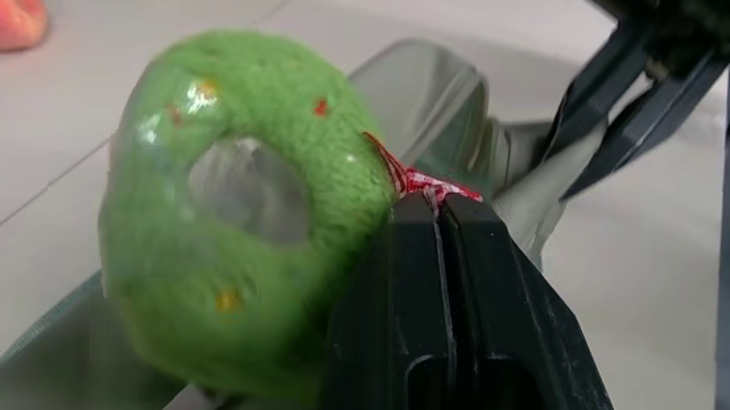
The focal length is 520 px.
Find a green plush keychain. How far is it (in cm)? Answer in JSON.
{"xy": [225, 280], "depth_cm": 8.5}
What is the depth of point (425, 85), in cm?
16.2
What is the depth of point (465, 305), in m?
0.065
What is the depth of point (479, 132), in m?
0.155
